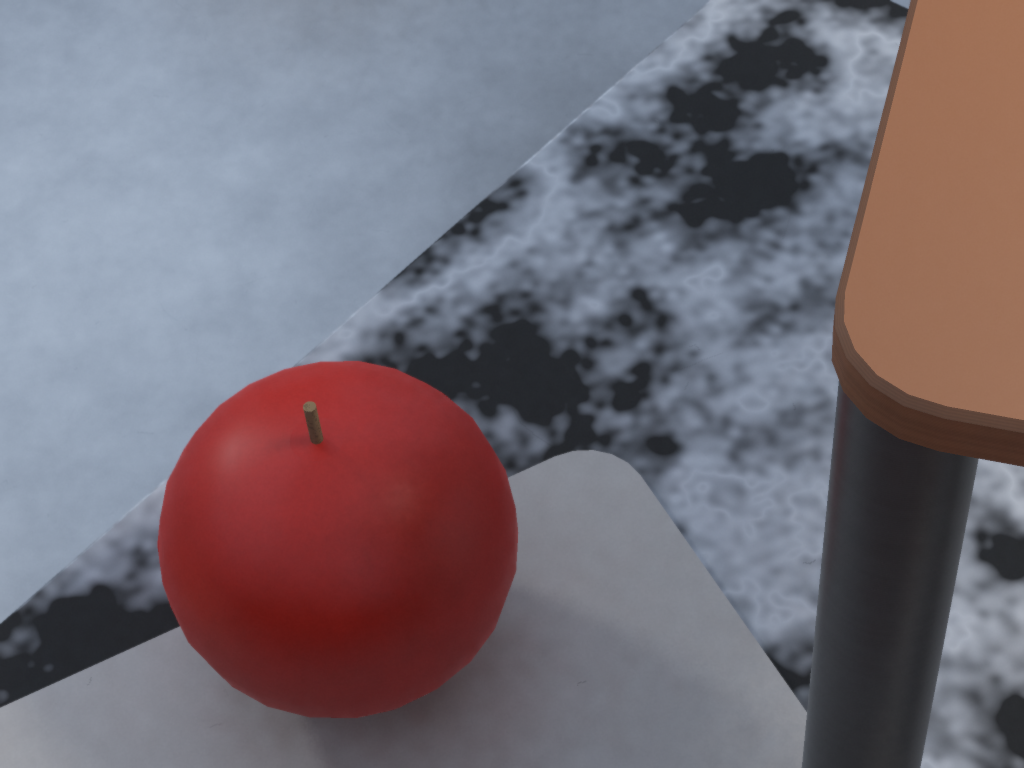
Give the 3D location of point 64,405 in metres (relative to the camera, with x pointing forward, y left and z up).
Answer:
(1.546, 0.334, -0.016)

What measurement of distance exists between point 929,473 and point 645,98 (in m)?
0.30

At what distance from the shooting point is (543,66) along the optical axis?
68.68 inches

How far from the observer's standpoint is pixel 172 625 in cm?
45.6

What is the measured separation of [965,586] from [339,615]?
0.14 metres

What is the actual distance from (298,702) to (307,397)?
6.0 centimetres

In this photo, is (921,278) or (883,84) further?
(883,84)

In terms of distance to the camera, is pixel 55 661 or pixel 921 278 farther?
pixel 55 661

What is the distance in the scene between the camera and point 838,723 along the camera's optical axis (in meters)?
0.31

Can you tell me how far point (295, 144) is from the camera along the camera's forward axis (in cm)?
170.4

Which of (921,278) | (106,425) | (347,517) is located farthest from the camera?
(106,425)

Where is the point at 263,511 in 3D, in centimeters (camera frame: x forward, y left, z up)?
(39.2, 4.7, -2.4)

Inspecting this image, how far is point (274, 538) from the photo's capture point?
0.39 metres

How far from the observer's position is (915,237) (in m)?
0.24

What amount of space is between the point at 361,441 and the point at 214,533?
0.03 metres

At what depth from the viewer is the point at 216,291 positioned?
160.8 cm

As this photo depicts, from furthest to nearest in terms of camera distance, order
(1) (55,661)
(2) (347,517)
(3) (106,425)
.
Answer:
1. (3) (106,425)
2. (1) (55,661)
3. (2) (347,517)

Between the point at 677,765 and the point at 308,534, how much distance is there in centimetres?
9.5

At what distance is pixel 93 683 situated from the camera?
1.462 ft

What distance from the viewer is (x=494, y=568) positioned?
0.41m

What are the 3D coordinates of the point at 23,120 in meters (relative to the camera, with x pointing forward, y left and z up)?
(1.743, 0.412, 0.222)

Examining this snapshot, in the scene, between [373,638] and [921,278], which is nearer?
[921,278]

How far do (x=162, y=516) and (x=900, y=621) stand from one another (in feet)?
0.58
